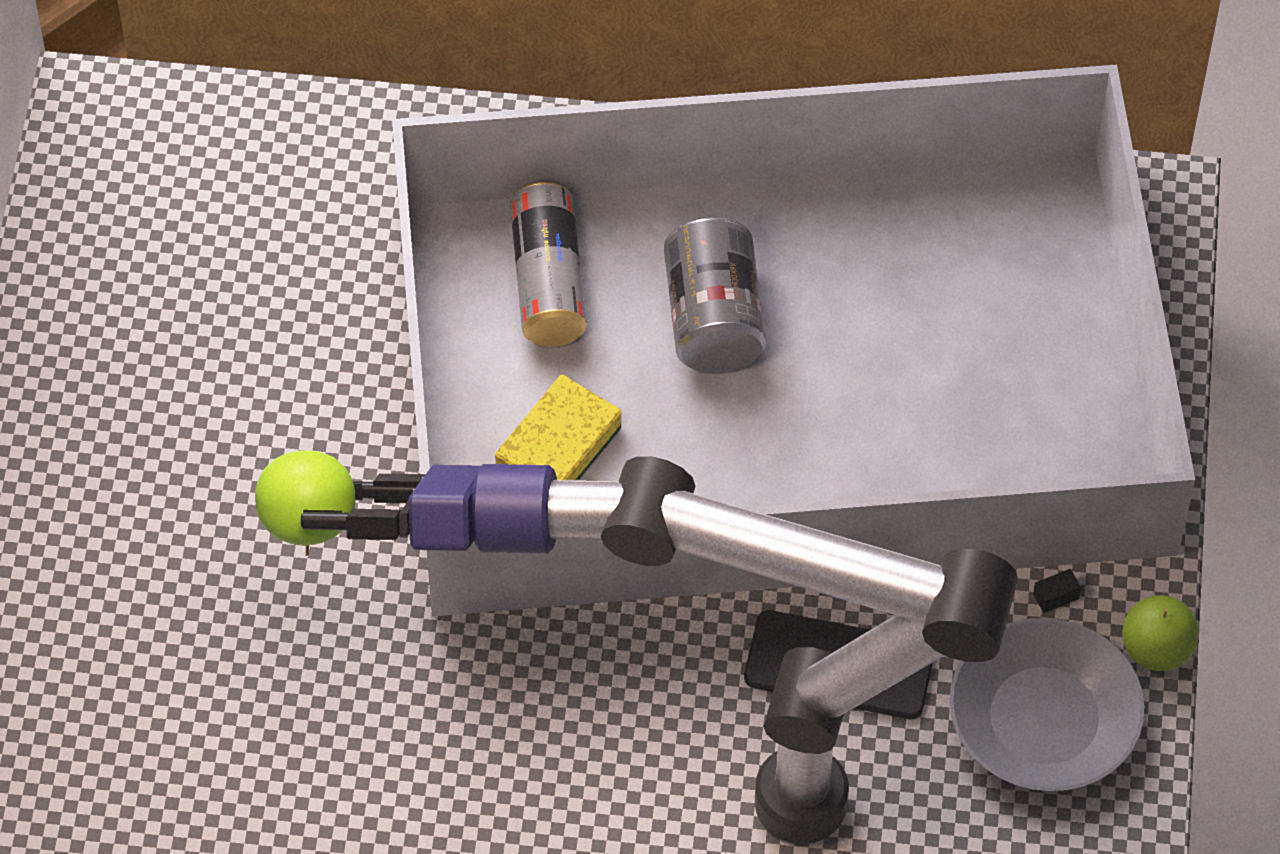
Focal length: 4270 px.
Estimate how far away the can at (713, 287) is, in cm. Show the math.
Physical size ≈ 12.7 cm
Edges: (705, 218), (724, 372)
Apparent size = √((724 - 705)² + (372 - 218)²) = 155 px
Depth = focal length · physical size / apparent size = 4270 · 12.7 / 155 = 349.9 cm
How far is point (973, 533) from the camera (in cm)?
336.1
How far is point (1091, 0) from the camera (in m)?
3.959
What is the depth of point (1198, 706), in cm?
415.8
